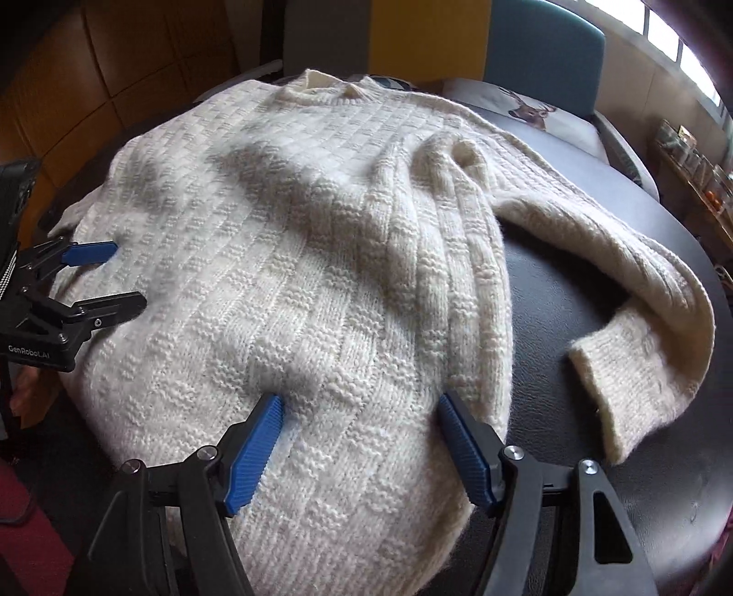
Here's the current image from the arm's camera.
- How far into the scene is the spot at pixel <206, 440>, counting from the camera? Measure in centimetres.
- 10.7 cm
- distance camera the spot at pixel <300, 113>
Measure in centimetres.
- 24.3 cm
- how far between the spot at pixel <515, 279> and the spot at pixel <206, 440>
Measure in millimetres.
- 194 mm
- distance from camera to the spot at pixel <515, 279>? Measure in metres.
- 0.158 m
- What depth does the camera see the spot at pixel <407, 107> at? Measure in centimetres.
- 26.2 cm
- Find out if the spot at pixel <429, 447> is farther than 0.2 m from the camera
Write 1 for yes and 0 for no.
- 0
